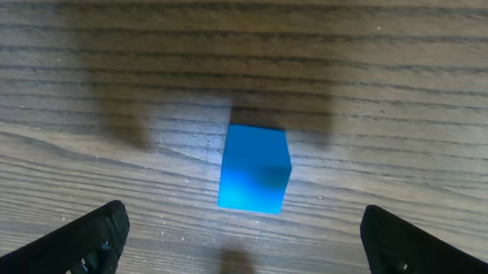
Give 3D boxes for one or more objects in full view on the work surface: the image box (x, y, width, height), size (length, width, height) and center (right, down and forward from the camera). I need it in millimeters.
1. blue block: [218, 124, 73, 90], [25, 25, 28], [4, 12, 107] mm

